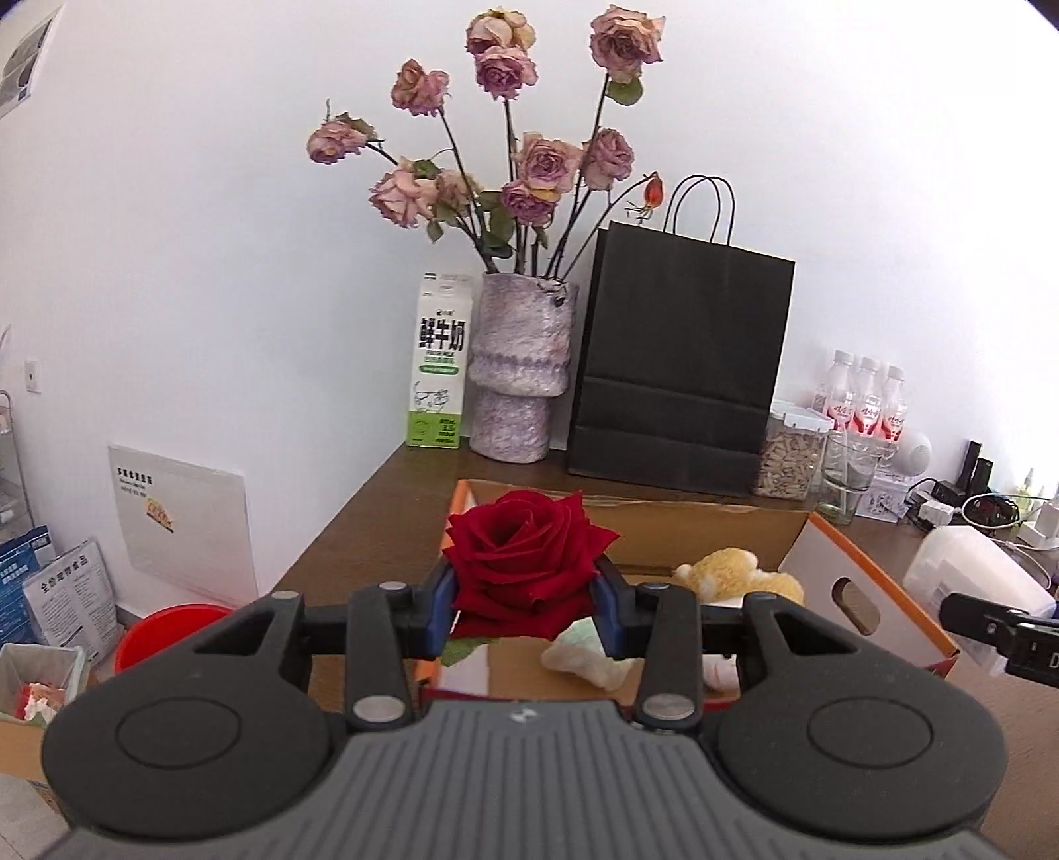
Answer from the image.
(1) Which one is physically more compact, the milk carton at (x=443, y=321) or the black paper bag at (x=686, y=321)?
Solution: The milk carton.
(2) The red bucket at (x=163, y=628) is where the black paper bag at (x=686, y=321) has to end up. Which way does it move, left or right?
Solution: Left.
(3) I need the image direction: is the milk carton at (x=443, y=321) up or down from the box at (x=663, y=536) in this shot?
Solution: Up.
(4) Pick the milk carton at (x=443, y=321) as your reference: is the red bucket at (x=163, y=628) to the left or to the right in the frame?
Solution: Left.
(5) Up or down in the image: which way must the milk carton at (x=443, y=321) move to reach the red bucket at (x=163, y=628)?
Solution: Down.
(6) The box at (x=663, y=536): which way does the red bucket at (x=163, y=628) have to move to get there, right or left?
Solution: Right.
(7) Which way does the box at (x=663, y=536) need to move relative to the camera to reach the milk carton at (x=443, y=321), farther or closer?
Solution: Farther.
